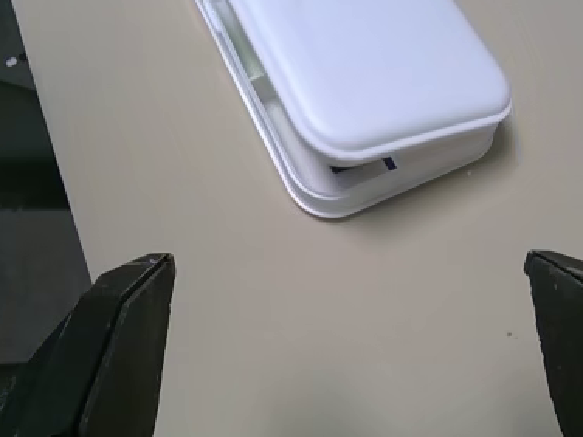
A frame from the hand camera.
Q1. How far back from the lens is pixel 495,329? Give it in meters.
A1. Approx. 0.205 m.

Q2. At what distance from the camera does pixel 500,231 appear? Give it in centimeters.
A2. Approx. 22.0 cm.

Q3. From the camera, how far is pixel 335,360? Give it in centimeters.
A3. Approx. 20.4 cm.

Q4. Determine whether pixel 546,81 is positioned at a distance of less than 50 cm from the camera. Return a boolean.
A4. True

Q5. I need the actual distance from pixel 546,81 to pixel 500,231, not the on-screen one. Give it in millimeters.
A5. Approx. 70 mm.

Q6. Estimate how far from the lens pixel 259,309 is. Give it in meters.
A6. Approx. 0.212 m.

